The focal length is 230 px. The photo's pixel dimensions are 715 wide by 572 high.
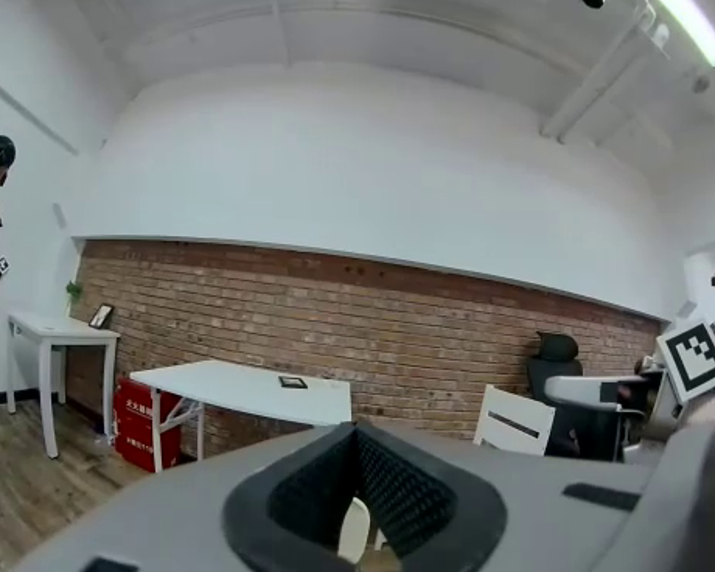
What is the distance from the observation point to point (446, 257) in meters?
1.219

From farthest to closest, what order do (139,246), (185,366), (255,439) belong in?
(139,246) > (255,439) > (185,366)

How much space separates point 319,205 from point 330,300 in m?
0.525

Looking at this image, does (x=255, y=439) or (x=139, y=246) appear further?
(x=139, y=246)

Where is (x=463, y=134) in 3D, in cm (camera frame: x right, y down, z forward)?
(72.6, -104.4, 139.2)

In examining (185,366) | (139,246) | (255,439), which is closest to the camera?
(185,366)

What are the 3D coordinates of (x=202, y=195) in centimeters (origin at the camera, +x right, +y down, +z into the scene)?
(-94.0, -57.2, 123.8)

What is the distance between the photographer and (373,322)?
1.266 meters

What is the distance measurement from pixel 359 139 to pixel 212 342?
151.6 cm

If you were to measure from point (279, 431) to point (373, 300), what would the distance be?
2.984 feet

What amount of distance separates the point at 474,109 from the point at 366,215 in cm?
129.6

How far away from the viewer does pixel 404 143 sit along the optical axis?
4.412ft

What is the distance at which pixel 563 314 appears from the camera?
4.346 ft

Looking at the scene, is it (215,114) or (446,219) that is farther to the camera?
(215,114)

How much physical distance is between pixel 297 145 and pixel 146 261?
1.287 metres

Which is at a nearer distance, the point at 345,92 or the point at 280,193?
the point at 280,193

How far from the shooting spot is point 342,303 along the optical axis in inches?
50.43

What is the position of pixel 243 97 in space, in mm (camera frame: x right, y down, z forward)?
(-843, -1443, 1407)

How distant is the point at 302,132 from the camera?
1.336 meters

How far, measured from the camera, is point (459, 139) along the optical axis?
1.380m

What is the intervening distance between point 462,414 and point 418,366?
399mm

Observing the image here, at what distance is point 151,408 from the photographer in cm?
91.8

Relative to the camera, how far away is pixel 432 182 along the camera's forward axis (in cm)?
129.8
